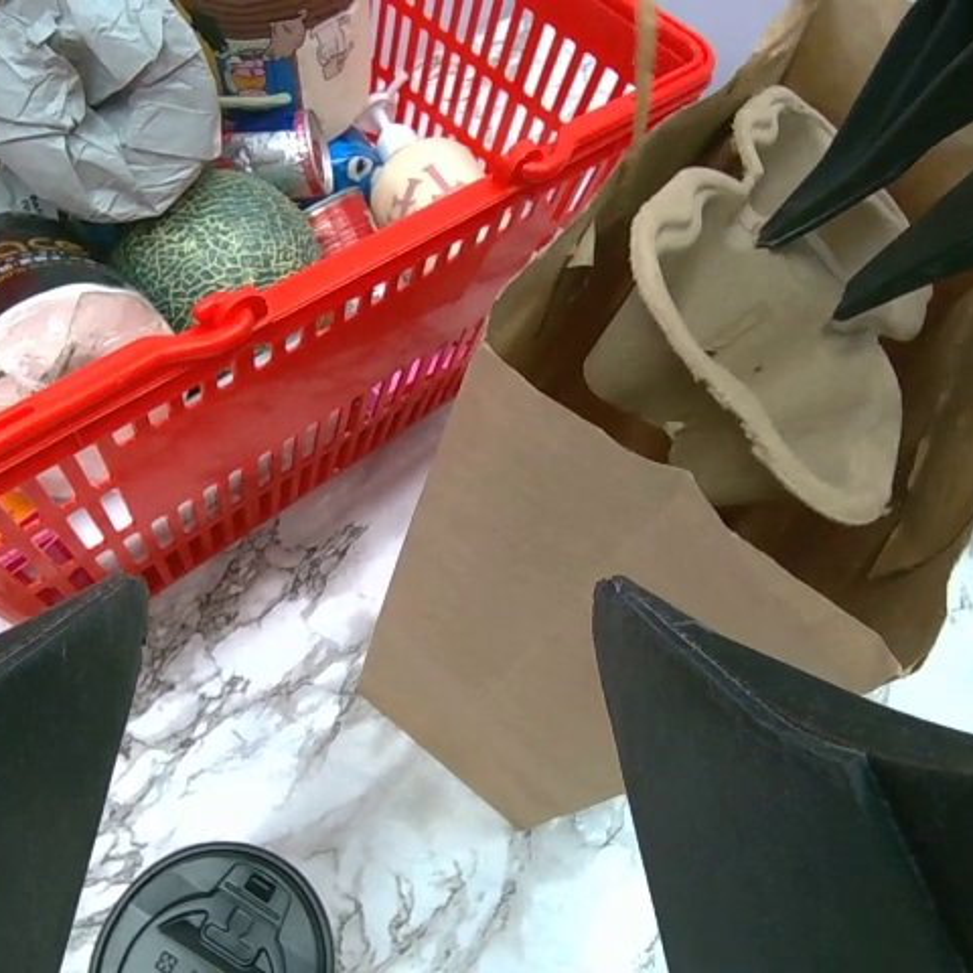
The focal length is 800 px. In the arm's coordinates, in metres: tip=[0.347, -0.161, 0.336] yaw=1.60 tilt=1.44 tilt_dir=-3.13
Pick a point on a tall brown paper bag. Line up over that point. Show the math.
Tall brown paper bag: pixel (538, 507)
Where the gripper would land: (324, 851)
Gap right in the picture ≈ 0.047 m
Gap up in the picture ≈ 0.047 m
Picture right, in the arm's axes = (cos(yaw), sin(yaw)) = (cos(1.60), sin(1.60)) = (-0.029, 1.000)
Picture up, in the arm's axes = (-sin(yaw), cos(yaw)) = (-1.000, -0.029)
Move = gap right × picture right + gap up × picture up = 0.047 × (-0.029, 1.000) + 0.047 × (-1.000, -0.029) = (-0.048, 0.046) m
New position = tip + move = (0.347, -0.161) + (-0.048, 0.046) = (0.299, -0.115) m
Distance to move = √((-0.048)² + 0.046²) = 0.066 m
Lined up to begin with (within 0.02 m)? 0.066 ≥ 0.02, so no
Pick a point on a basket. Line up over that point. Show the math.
Basket: pixel (195, 434)
Where the gripper would land: (324, 851)
Gap right in the picture ≈ -0.066 m
Gap up in the picture ≈ 0.140 m
Picture right, in the arm's axes = (cos(yaw), sin(yaw)) = (cos(1.60), sin(1.60)) = (-0.029, 1.000)
Picture up, in the arm's axes = (-sin(yaw), cos(yaw)) = (-1.000, -0.029)
Move = gap right × picture right + gap up × picture up = -0.066 × (-0.029, 1.000) + 0.140 × (-1.000, -0.029) = (-0.138, -0.070) m
New position = tip + move = (0.347, -0.161) + (-0.138, -0.070) = (0.209, -0.231) m
Distance to move = √((-0.138)² + (-0.070)²) = 0.155 m
Lined up to begin with (within 0.02 m)? 0.155 ≥ 0.02, so no
